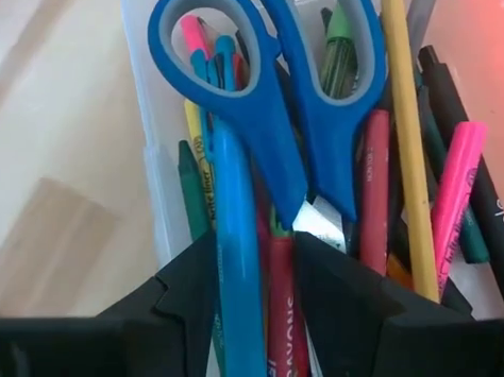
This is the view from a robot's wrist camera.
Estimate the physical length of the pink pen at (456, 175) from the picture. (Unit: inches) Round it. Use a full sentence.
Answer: Along its longest axis, the pink pen at (456, 175) measures 2 in.
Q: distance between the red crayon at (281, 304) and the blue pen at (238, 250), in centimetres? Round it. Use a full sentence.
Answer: Measured point to point, the red crayon at (281, 304) and the blue pen at (238, 250) are 2 cm apart.
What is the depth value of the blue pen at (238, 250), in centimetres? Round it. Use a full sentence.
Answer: Along the camera's viewing axis, the blue pen at (238, 250) is 10 cm out.
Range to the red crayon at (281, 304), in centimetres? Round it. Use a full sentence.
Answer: From the viewpoint of this photo, the red crayon at (281, 304) is 10 cm away.
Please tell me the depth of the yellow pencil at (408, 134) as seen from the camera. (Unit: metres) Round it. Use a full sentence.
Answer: The range from the camera to the yellow pencil at (408, 134) is 0.11 m.
